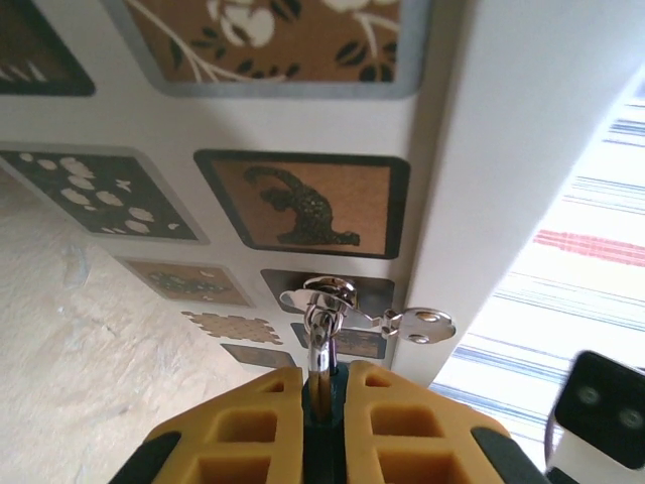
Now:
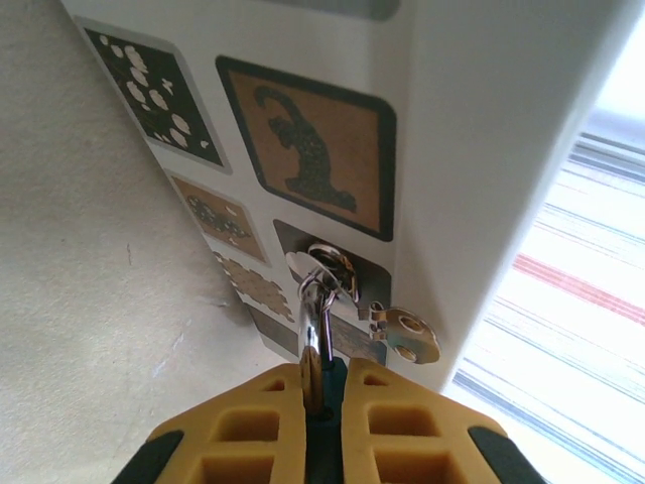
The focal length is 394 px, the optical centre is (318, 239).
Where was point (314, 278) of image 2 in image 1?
moved
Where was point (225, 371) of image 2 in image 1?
hidden
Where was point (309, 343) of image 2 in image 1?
moved
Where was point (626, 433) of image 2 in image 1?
[545, 339]
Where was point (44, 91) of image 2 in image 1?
out of view
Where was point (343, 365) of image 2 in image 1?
on the gripper
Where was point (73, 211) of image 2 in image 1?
out of view
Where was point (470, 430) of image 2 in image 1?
on the gripper
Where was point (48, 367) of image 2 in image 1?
out of view
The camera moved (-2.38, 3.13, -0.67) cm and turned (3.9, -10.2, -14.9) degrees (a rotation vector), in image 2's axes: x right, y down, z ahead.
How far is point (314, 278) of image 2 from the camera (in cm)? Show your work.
In image 1: it moved, so can't triangulate
Depth: about 8.7 cm
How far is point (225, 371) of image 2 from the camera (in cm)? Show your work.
In image 1: hidden, so can't triangulate
Depth: about 19.5 cm
